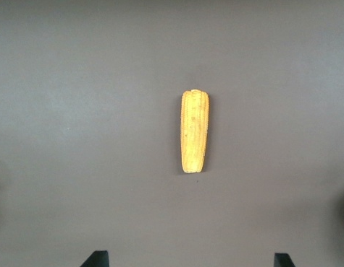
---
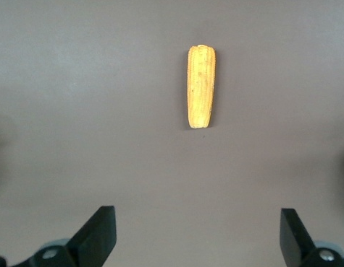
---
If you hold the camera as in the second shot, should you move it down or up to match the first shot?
up

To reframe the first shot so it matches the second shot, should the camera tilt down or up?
down

